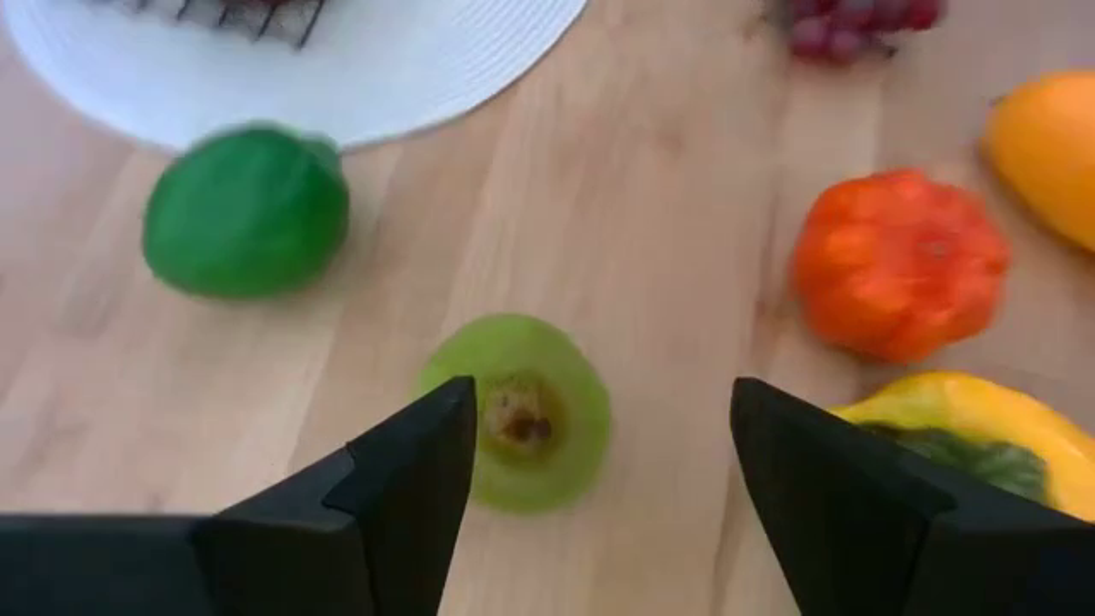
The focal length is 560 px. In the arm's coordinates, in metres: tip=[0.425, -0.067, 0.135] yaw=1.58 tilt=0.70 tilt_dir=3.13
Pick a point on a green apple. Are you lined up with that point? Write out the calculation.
Green apple: at (519, 411)
Where the gripper would land if it went straight down: (572, 465)
Offset right in the picture ≈ -0.019 m
Offset up in the picture ≈ 0.008 m
Picture right, in the arm's axes = (cos(yaw), sin(yaw)) = (cos(1.58), sin(1.58)) = (-0.009, 1.000)
Picture up, in the arm's axes = (-sin(yaw), cos(yaw)) = (-1.000, -0.009)
Move = offset right × picture right + offset up × picture up = -0.019 × (-0.009, 1.000) + 0.008 × (-1.000, -0.009) = (-0.008, -0.019) m
Goal = tip + move = (0.425, -0.067) + (-0.008, -0.019) = (0.417, -0.086) m
Length of the move = √((-0.008)² + (-0.019)²) = 0.021 m
Lined up (within 0.02 m)? 0.021 ≥ 0.02, so no
